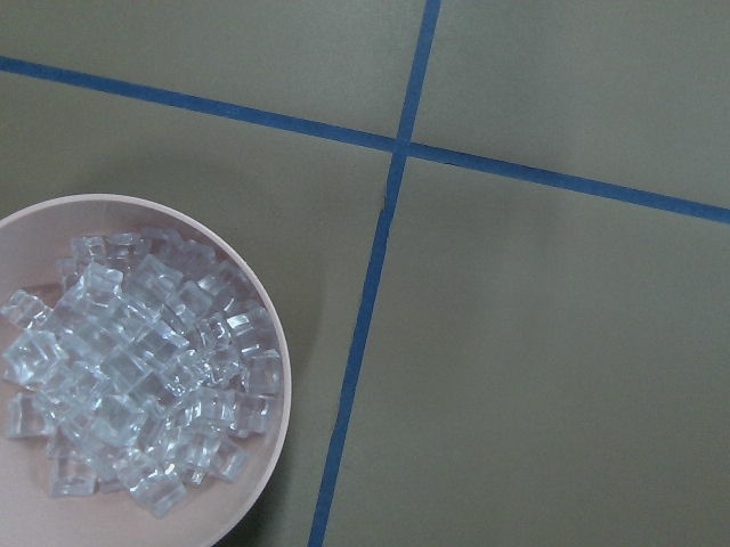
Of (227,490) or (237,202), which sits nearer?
(227,490)

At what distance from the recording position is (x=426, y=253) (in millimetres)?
369

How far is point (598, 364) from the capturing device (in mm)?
368

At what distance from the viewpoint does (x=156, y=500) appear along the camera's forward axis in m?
0.318

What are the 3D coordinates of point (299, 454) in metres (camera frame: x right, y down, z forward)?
(-0.047, 0.127, 0.368)

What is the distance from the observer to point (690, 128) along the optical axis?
36.9 cm

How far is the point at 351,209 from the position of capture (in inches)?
14.52

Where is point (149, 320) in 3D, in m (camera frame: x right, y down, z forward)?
(-0.129, 0.029, 0.314)

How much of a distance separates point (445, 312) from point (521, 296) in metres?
0.055

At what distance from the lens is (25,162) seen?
1.211 feet

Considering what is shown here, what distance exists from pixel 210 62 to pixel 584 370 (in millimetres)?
339

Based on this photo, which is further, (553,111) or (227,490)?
(553,111)

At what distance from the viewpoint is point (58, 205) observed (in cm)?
27.5

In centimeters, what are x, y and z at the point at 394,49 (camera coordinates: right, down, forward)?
(1.9, -15.6, 36.9)

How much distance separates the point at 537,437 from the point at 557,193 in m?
0.171

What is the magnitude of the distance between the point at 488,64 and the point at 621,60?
0.305 ft

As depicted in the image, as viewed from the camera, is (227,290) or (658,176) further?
(658,176)

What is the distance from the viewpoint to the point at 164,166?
0.369 m

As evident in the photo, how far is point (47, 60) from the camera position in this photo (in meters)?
0.370

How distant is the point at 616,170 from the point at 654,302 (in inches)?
3.79

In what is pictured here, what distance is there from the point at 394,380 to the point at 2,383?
0.808ft
